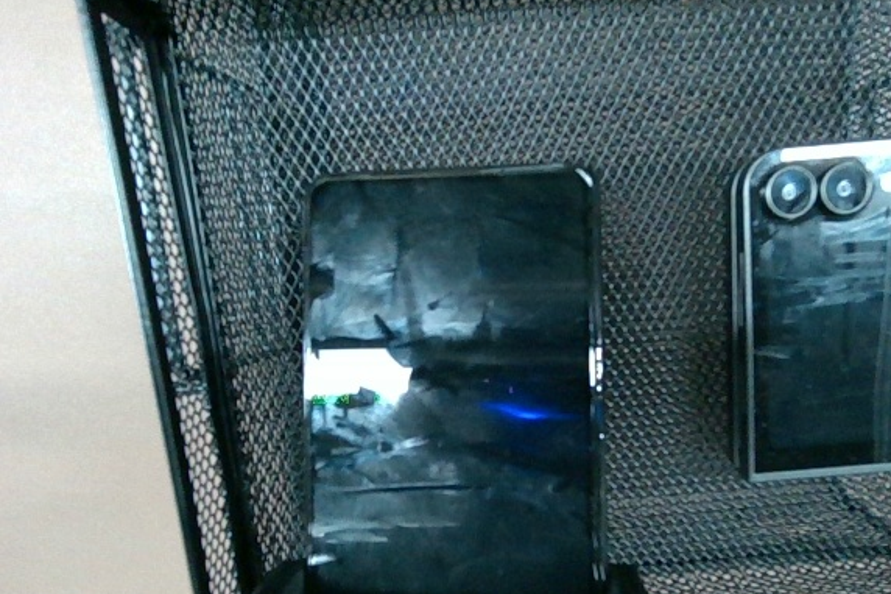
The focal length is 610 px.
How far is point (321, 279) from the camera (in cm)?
14.7
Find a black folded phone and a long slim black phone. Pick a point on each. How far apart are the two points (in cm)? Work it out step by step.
Black folded phone: at (873, 318), depth: about 14.7 cm
Long slim black phone: at (454, 396), depth: about 14.6 cm
Gap in the image plane: about 10.5 cm
Depth gap = 14.7 - 14.6 = 0.1 cm
Straight-line distance = sqrt(gap in the image plane^2 + depth gap^2) = sqrt(10.5^2 + 0.1^2) = 10.5 cm
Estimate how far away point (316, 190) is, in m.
0.146
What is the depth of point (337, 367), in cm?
14.7
